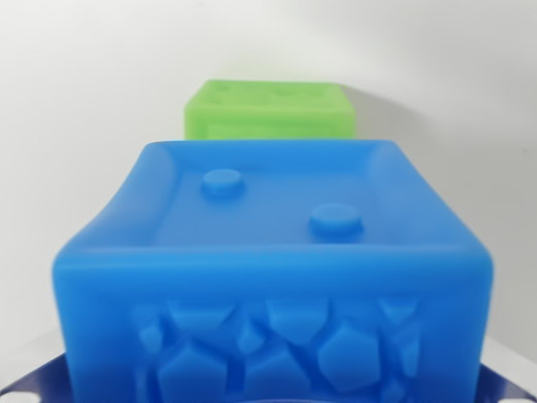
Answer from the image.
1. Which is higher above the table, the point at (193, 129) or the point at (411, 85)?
the point at (193, 129)
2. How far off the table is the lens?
209 mm
